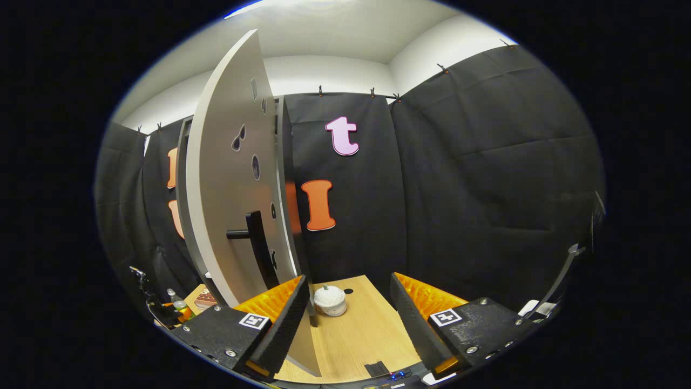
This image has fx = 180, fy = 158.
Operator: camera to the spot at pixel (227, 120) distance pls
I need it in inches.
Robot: 5.5 inches.
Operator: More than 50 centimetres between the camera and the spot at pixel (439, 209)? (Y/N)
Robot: Y.
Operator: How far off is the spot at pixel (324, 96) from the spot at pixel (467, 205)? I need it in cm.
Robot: 115.1 centimetres.
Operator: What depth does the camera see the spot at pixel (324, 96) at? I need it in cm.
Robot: 99.2 centimetres.
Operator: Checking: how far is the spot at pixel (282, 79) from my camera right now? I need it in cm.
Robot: 127.7 centimetres.
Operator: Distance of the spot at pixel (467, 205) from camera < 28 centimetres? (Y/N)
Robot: N.
